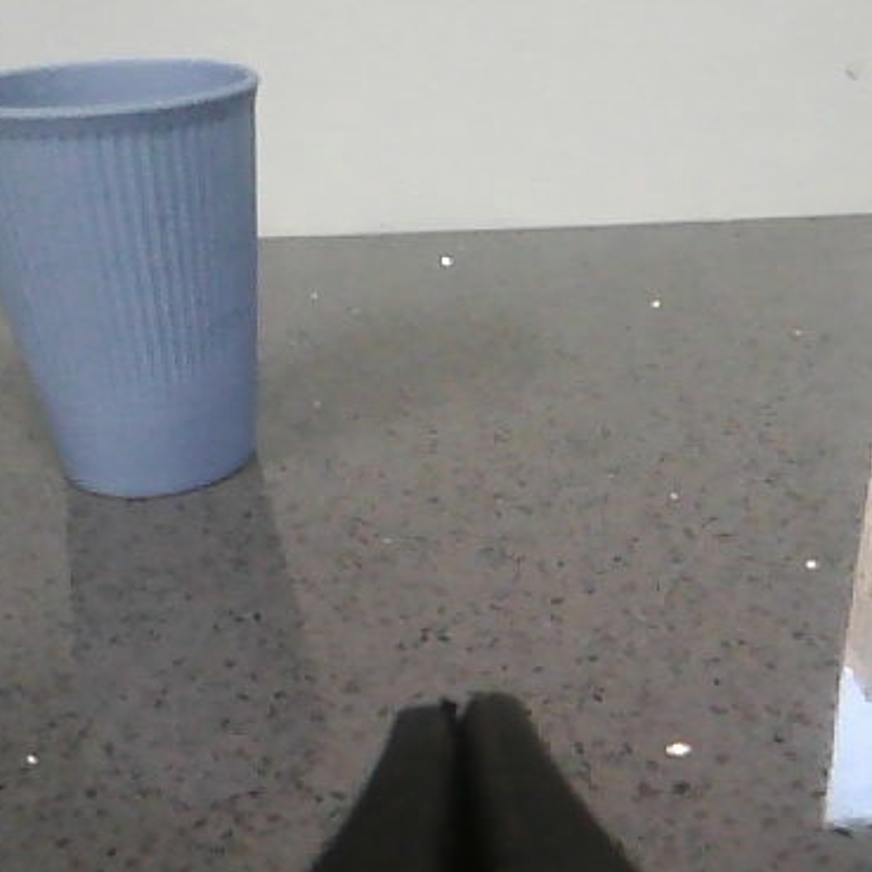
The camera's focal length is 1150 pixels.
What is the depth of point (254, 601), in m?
0.277
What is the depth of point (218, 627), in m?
0.267
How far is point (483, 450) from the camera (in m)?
0.349
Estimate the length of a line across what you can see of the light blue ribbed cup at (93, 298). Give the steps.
Actual span ≈ 12.1 cm
Opposite edges: (93, 62), (93, 490)
Span in the image = 490 − 62 = 428 px
